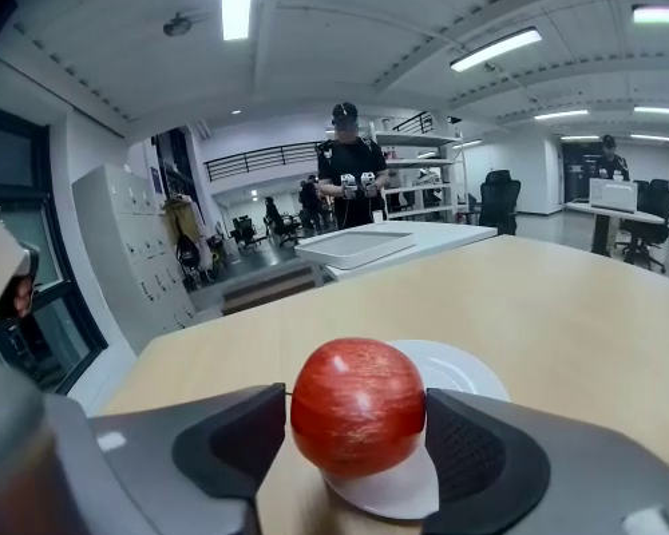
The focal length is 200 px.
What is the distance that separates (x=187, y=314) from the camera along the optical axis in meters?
2.057

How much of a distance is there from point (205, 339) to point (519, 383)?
44.6cm

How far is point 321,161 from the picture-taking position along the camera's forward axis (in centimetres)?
145.7

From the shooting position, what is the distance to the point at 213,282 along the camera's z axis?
2.750 meters

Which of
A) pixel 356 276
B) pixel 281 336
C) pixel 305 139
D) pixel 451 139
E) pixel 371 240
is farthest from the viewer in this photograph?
pixel 305 139

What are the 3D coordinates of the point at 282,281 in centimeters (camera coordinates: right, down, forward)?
(-70.8, 18.6, 274.9)

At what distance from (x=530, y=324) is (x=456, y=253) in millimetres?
305

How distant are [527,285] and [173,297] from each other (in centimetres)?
262.9

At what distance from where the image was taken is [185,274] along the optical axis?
8.685ft

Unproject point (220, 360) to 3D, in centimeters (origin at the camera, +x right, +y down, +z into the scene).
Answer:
(-16.8, 13.0, 25.7)

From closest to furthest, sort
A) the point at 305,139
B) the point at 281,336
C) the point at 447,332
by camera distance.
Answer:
the point at 447,332 → the point at 281,336 → the point at 305,139

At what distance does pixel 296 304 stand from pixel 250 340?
110mm

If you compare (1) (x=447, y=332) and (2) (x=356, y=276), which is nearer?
(1) (x=447, y=332)

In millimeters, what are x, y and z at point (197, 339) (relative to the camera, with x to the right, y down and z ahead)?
(-260, 127, 330)

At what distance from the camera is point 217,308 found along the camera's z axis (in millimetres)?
2433

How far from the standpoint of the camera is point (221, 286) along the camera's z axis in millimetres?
2635

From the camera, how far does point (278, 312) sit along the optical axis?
1.177ft

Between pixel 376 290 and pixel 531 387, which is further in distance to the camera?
pixel 376 290

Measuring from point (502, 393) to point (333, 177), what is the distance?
5.120ft

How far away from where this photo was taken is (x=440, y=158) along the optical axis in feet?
11.697

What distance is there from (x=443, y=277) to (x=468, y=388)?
25.1 centimetres

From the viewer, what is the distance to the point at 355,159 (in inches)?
55.88
